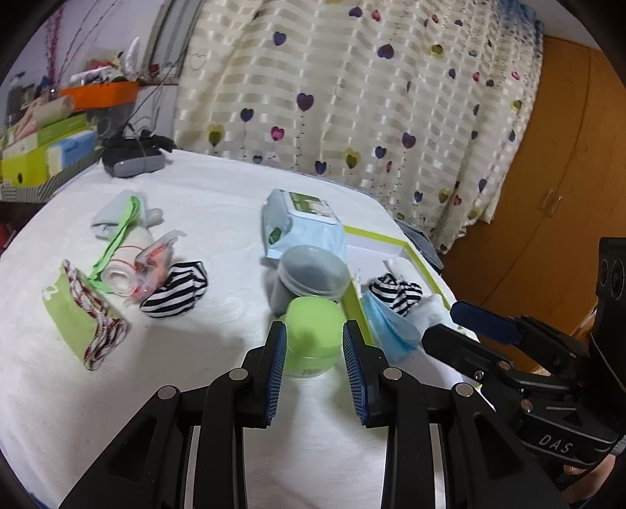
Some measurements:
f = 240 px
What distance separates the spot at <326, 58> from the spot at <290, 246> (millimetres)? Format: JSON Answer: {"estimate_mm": 668}
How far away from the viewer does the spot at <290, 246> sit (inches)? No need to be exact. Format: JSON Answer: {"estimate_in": 11}
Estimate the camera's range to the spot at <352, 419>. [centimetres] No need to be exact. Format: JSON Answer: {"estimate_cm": 18}
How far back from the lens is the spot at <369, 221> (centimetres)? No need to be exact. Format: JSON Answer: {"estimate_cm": 52}
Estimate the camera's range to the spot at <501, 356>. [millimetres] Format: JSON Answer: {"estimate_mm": 85}
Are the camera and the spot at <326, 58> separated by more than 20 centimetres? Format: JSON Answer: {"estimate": true}
